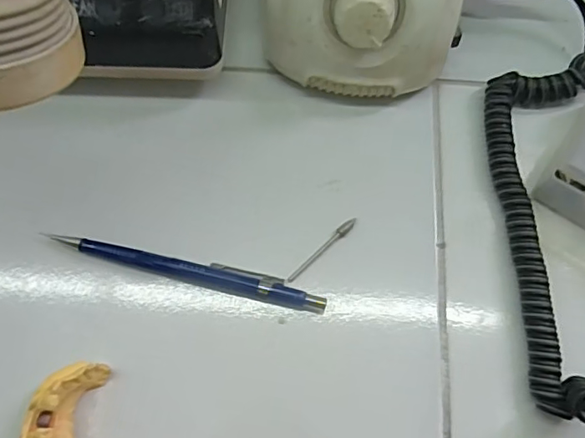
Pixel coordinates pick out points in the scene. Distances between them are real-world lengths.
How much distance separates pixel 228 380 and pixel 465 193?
0.151m

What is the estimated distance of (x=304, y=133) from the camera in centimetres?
27.8

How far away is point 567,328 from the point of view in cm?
26.0

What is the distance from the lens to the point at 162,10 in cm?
23.7

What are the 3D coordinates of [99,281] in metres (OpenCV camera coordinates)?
(-0.094, 0.030, 0.253)

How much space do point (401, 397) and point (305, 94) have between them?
0.532ft

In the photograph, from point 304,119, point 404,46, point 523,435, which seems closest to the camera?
point 523,435

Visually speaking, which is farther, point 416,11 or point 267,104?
point 267,104

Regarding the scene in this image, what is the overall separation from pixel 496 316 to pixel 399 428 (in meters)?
0.070

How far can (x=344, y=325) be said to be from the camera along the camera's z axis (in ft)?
0.813

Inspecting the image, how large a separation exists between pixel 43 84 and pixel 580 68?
0.857ft

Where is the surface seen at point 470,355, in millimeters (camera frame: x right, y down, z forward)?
(83, 64, 243)

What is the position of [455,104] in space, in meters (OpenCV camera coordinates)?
(0.091, -0.064, 0.289)

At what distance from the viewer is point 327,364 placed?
24.3 centimetres

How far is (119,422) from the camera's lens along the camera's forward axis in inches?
9.04

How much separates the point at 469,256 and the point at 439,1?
12.3cm

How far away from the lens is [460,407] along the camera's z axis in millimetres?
236

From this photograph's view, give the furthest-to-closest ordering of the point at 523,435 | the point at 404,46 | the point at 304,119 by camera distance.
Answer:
the point at 304,119 → the point at 404,46 → the point at 523,435

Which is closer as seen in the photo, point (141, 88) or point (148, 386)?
point (148, 386)

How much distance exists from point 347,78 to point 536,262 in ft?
0.423

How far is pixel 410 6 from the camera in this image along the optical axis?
0.797 ft

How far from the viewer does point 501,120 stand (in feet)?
0.903

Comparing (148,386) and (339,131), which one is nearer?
(148,386)
